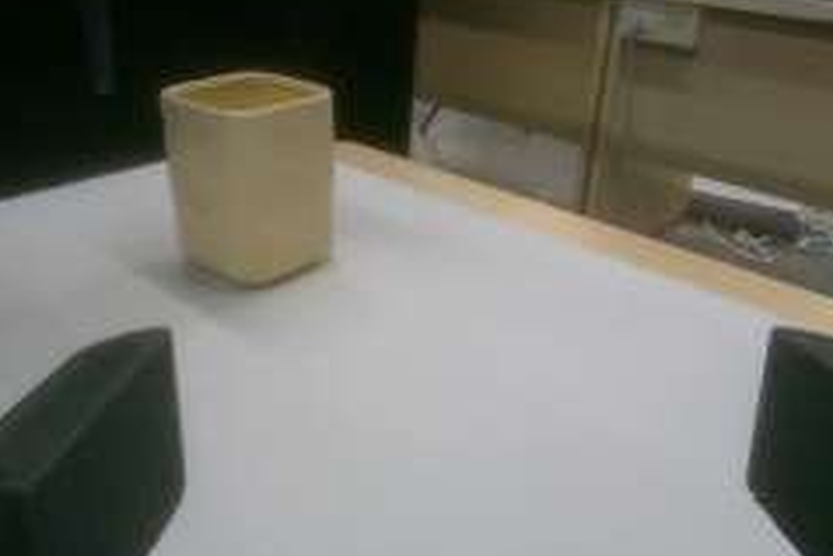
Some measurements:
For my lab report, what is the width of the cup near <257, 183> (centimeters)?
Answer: 9.6 centimeters or so.
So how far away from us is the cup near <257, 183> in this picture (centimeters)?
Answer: 42.1 centimeters from the camera.
